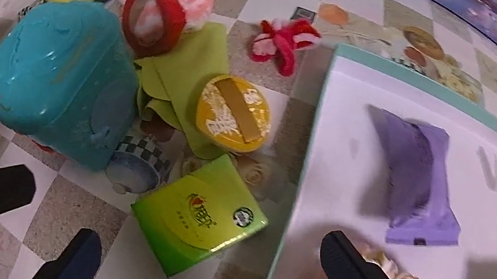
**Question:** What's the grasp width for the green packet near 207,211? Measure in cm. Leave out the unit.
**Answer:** 6.2

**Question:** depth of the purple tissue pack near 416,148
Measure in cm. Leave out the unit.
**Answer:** 14.5

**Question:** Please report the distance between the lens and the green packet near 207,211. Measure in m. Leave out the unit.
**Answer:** 0.150

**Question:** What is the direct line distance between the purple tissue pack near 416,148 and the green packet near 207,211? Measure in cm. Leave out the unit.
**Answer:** 13.6

